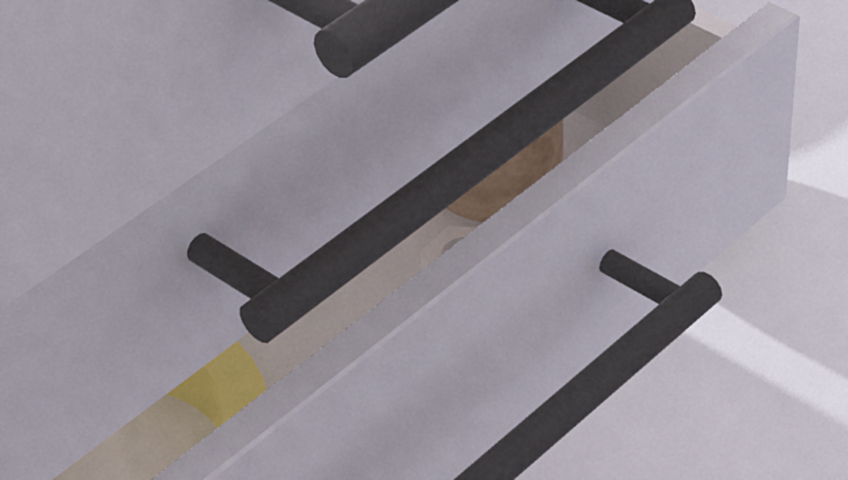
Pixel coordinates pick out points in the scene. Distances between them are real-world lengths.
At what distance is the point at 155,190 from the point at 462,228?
0.881 ft

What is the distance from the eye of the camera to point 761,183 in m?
0.759

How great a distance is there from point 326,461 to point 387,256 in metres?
0.143

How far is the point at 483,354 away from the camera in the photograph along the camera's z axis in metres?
0.670

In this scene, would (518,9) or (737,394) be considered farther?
(737,394)

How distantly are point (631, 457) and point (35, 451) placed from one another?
339 mm

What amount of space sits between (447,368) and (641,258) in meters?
0.090

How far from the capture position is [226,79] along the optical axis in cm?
49.3

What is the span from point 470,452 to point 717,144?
0.410 feet

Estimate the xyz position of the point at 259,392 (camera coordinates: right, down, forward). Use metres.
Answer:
(-0.048, 0.045, 0.685)

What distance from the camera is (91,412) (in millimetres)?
567

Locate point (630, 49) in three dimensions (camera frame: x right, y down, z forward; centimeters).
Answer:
(5.4, -5.0, 61.6)

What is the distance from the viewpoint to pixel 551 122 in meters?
0.600

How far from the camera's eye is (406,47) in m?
0.600

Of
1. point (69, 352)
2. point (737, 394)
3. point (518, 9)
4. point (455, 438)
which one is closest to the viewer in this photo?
point (69, 352)

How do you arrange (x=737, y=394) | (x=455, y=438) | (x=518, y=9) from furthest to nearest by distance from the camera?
(x=737, y=394), (x=455, y=438), (x=518, y=9)

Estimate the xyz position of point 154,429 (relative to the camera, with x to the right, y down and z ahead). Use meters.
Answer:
(-0.082, 0.058, 0.710)

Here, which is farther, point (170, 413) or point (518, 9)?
point (170, 413)

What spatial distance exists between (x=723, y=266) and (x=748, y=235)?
0.070ft

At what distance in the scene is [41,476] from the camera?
56.3 centimetres

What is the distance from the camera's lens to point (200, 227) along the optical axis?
0.567m

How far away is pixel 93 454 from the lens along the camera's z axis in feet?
2.306
